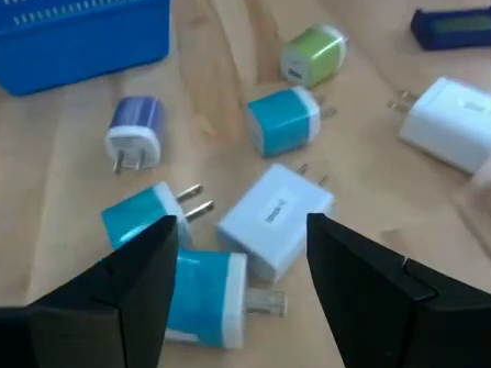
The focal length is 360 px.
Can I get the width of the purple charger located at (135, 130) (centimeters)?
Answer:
3.3cm.
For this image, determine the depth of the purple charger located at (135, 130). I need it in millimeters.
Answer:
198mm.
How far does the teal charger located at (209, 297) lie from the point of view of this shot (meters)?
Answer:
0.139m.
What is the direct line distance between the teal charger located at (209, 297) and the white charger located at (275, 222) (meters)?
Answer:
0.045m.
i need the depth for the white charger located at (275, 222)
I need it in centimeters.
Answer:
16.2cm.
